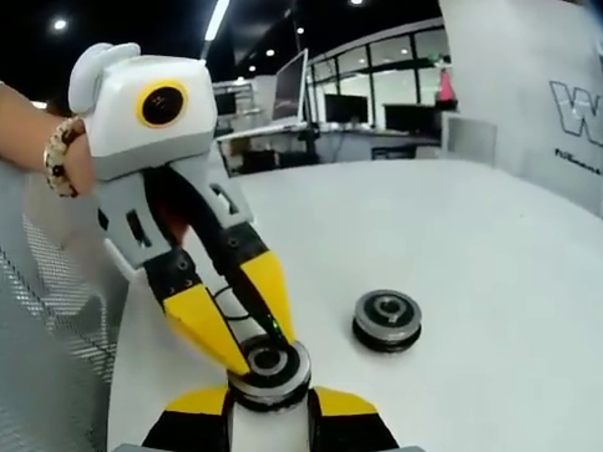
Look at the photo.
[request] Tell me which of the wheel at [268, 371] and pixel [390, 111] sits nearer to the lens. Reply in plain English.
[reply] It's the wheel at [268, 371].
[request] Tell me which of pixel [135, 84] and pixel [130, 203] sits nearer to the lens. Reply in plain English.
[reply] It's pixel [135, 84].
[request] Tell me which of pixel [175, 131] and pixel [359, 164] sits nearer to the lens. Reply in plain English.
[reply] It's pixel [175, 131].
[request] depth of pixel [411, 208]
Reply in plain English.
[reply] 369 mm, roughly.
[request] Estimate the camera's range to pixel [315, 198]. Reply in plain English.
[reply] It's 415 mm away.
